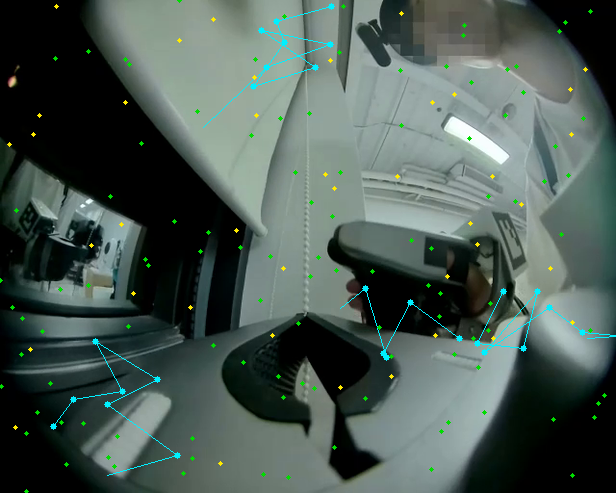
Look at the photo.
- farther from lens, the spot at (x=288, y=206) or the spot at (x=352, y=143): The spot at (x=352, y=143).
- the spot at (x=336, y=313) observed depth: 0.24 m.
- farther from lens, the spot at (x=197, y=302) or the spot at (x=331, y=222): The spot at (x=331, y=222).
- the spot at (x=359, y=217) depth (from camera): 0.28 m.
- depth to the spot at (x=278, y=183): 0.31 m.
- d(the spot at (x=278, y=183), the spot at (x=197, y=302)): 0.28 m.
